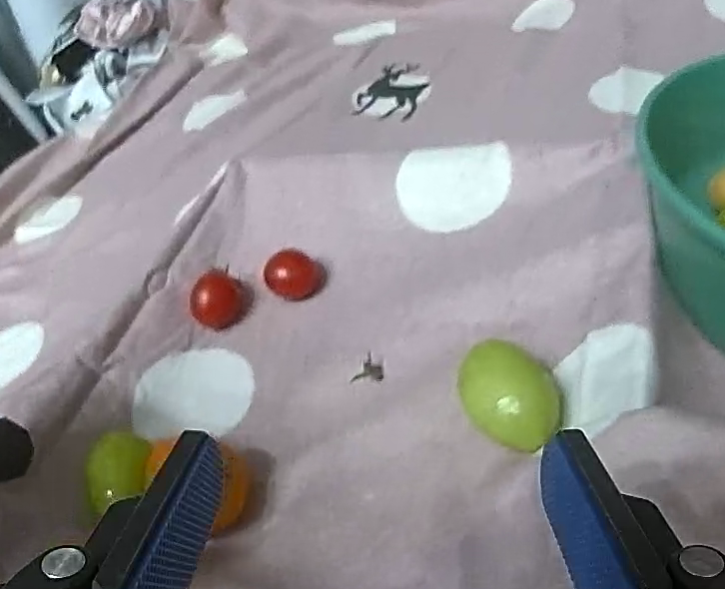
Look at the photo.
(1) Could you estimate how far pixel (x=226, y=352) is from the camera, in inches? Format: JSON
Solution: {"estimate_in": 12.9}
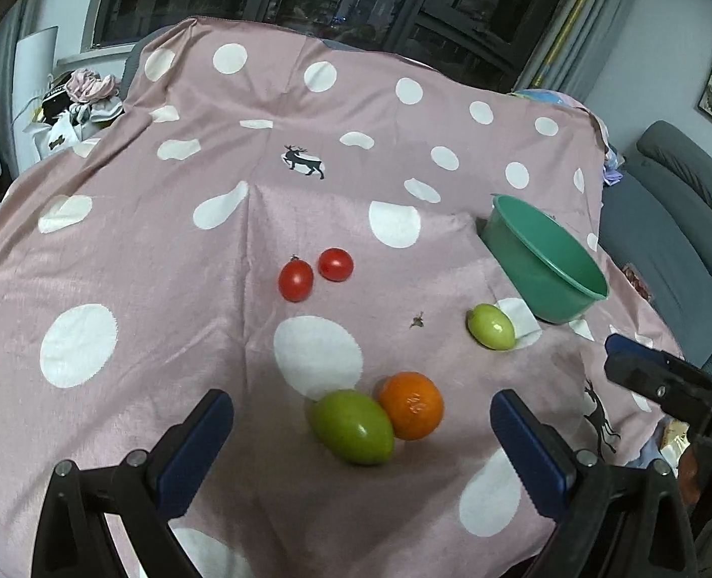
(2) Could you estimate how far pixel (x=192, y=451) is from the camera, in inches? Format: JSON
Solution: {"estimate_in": 2.8}
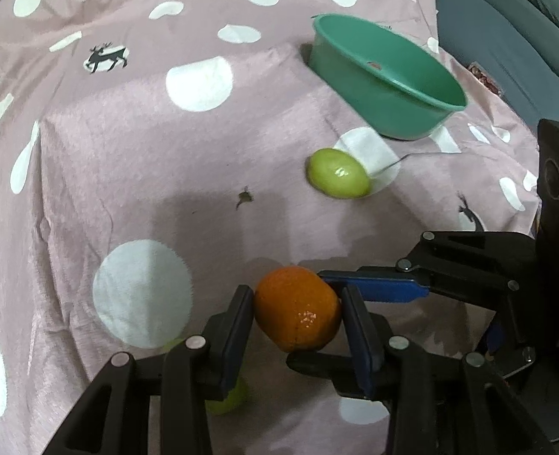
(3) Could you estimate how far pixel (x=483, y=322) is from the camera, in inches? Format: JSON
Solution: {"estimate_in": 7.0}
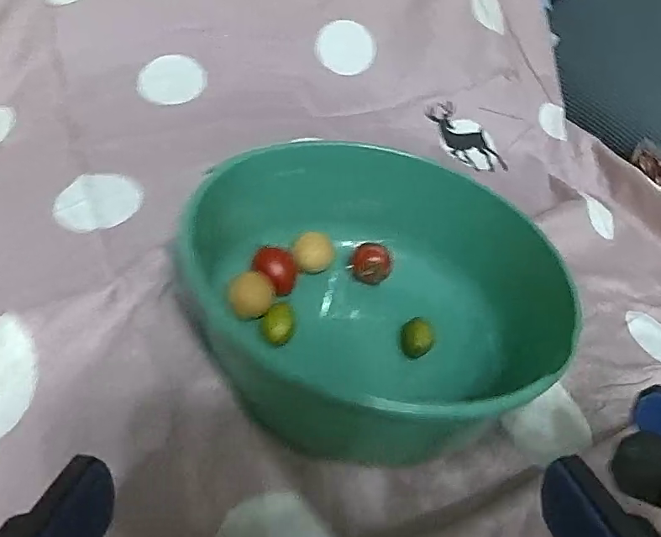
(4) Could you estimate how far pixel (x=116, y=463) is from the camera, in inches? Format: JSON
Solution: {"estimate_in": 7.9}
